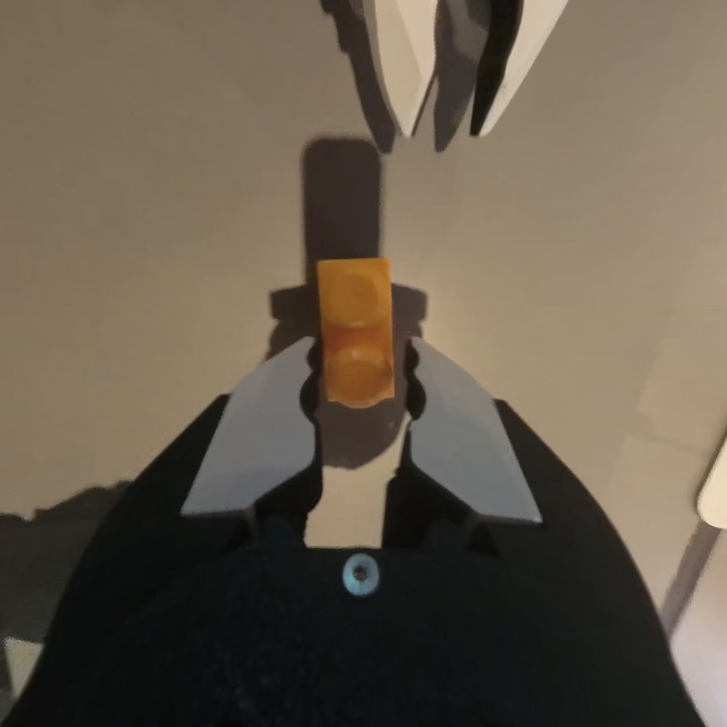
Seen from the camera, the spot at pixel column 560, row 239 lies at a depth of 20.2 centimetres.
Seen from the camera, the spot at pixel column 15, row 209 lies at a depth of 18.6 centimetres.
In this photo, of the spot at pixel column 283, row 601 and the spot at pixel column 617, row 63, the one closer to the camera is the spot at pixel column 283, row 601.
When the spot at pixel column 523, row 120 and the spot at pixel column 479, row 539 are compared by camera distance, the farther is the spot at pixel column 523, row 120.
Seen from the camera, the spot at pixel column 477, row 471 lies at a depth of 7.1 centimetres.
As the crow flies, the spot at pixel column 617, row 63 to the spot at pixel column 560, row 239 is 9.9 centimetres.
